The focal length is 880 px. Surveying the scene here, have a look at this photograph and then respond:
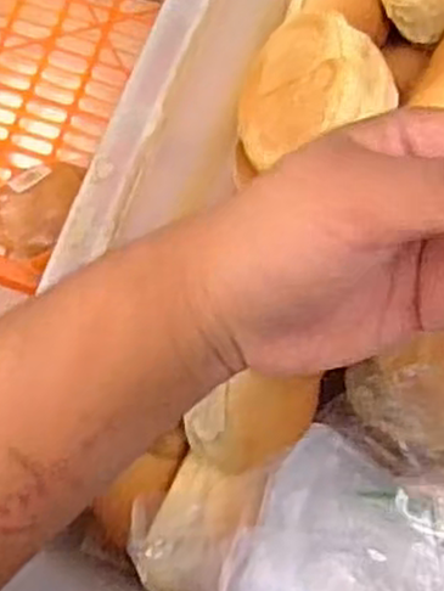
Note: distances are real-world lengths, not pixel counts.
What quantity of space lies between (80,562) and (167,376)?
0.618ft

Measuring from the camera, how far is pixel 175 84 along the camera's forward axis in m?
0.33

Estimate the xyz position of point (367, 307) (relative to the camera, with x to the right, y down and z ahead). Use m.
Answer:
(0.041, 0.003, 0.245)

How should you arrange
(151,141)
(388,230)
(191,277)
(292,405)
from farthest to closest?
(292,405) > (151,141) > (191,277) > (388,230)

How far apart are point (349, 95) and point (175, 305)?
173mm

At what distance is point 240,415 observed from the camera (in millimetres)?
349

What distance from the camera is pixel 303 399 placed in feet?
1.20

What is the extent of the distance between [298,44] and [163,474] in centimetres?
20.3

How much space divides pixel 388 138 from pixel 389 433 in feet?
0.62

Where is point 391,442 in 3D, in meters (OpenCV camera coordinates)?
(0.073, 0.063, 0.381)

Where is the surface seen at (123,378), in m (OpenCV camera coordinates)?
(-0.027, 0.022, 0.246)

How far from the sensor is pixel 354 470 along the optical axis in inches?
15.40

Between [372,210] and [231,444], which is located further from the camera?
[231,444]

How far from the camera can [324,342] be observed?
249mm

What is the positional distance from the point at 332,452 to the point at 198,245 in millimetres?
184

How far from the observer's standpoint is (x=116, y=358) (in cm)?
24.5

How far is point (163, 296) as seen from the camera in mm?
241

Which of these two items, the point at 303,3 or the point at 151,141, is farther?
the point at 303,3

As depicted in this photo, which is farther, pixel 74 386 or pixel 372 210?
pixel 74 386

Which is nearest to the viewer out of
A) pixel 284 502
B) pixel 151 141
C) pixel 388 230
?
pixel 388 230

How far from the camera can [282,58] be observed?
0.39m

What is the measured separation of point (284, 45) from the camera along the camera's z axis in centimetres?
39.5

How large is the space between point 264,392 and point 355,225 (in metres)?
0.15
